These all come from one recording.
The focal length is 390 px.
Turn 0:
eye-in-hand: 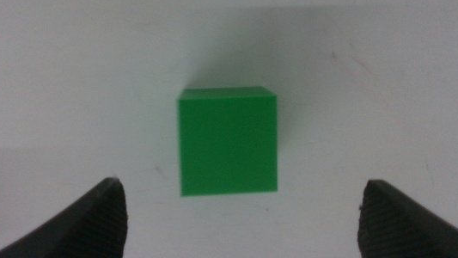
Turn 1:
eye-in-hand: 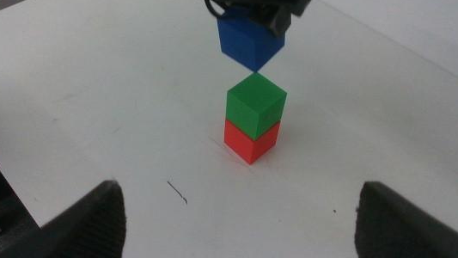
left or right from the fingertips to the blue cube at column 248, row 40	right
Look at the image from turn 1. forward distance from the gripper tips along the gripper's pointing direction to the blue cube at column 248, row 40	11.0 in
